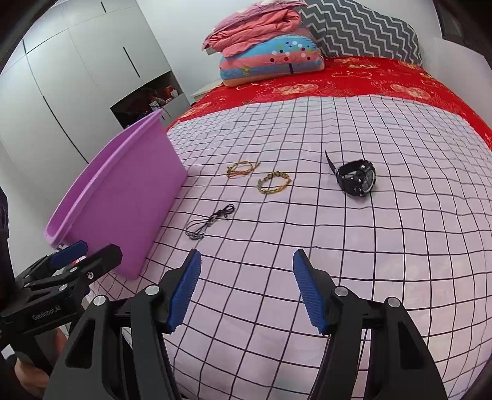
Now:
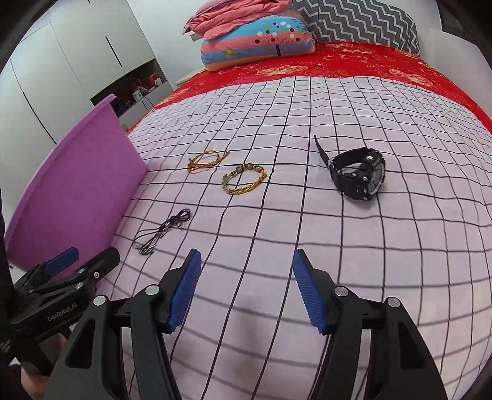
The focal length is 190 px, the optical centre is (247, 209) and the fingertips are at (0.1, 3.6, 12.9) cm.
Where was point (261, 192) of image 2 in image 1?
[288, 192]
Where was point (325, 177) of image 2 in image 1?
[333, 181]
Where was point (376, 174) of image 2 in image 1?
[368, 178]
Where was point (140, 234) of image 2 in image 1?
[190, 224]
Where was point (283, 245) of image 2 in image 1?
[306, 226]
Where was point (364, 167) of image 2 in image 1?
[359, 173]
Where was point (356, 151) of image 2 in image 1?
[355, 162]
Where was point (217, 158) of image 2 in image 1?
[251, 167]
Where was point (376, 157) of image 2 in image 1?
[367, 166]
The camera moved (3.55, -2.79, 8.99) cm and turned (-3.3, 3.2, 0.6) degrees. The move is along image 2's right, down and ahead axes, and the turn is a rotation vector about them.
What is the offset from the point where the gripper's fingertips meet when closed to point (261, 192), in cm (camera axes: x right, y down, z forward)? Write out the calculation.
In image 1: (288, 192)
Lens distortion: too large to triangulate
Depth by eye ~ 24.1 cm
Right of the camera = (x - centre x) * depth / focal length = (261 - 247) * 24.1 / 190 = 1.8 cm
Down from the camera = (y - centre y) * depth / focal length = (192 - 209) * 24.1 / 190 = -2.2 cm
From the fingertips = (right, down, depth) - fingertips = (1.8, -2.2, 24.1) - (0.1, 3.6, 12.9) = (1.7, -5.8, 11.2) cm
If I closed now, would that point be between the fingertips? no
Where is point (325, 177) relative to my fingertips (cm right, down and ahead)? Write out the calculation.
In image 1: (333, 181)
Lens distortion: small
Without the rotation = (333, 181) rotated by (3.3, -3.2, -0.6) degrees = (321, 170)
Disparity in y = 170 - 177 = -7 px, too small to triangulate
Depth by eye ~ 22.6 cm
Right of the camera ~ 10.0 cm
Down from the camera ~ -4.2 cm
From the fingertips = (right, down, depth) - fingertips = (10.0, -4.2, 22.6) - (0.1, 3.6, 12.9) = (9.9, -7.8, 9.7) cm
If I closed now, would that point be between the fingertips? no
